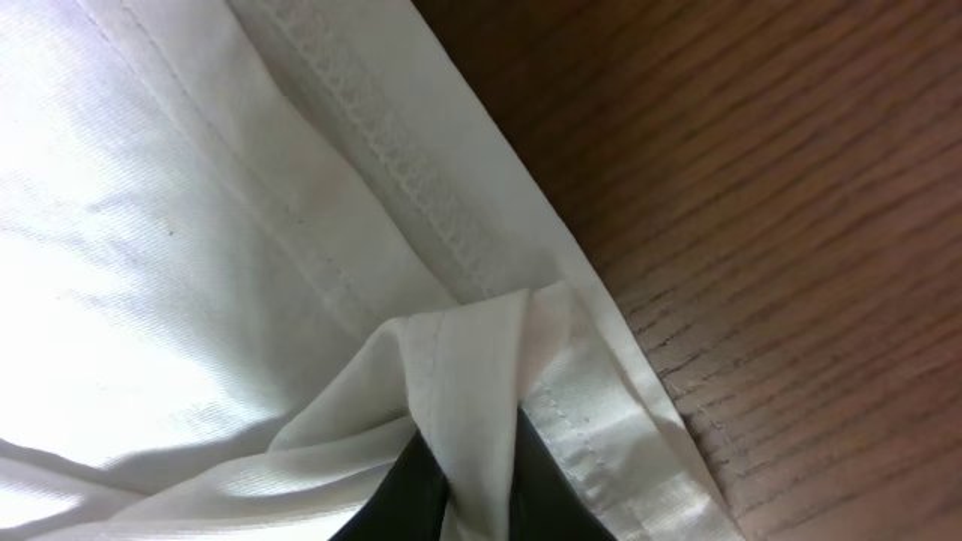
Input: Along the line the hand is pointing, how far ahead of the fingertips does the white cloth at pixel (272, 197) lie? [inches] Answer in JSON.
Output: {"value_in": 0.3}
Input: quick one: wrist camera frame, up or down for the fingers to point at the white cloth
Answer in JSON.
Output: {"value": "up"}
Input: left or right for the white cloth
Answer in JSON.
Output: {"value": "left"}
